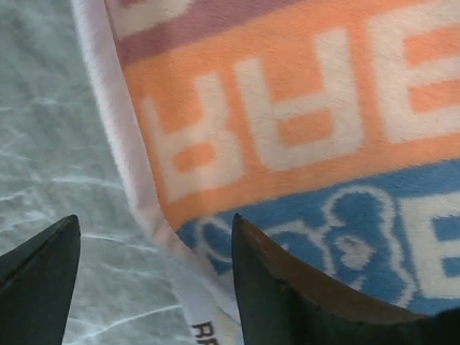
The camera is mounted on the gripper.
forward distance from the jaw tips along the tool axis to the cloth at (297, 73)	1.3 inches
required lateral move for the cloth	right
